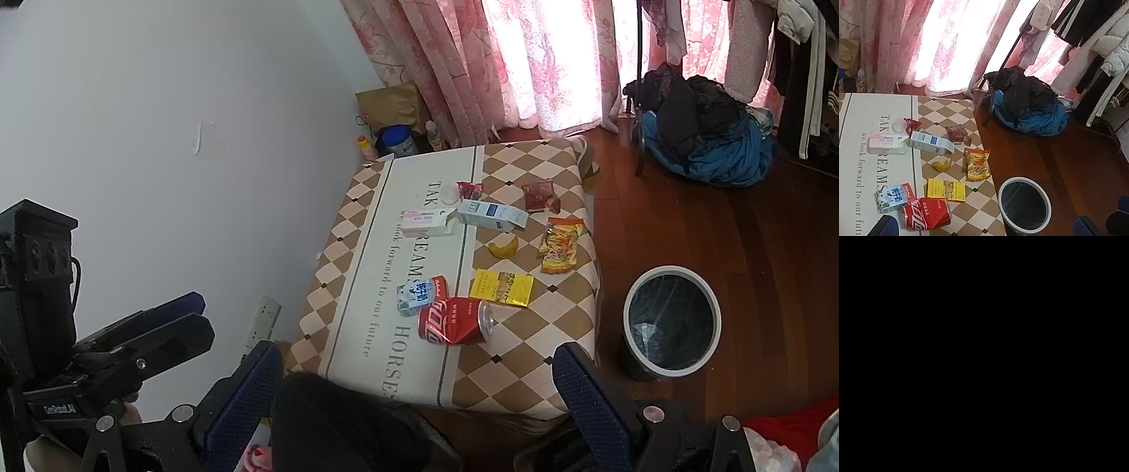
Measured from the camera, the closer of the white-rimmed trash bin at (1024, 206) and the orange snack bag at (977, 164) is the orange snack bag.
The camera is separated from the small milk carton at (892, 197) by 16.8 in.
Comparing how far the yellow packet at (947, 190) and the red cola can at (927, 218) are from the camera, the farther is the yellow packet.
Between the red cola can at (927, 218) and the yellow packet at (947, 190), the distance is 4.3 in.
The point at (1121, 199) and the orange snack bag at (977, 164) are 17.9 in apart.
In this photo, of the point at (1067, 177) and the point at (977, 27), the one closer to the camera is the point at (977, 27).
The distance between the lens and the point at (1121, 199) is 7.8 in.
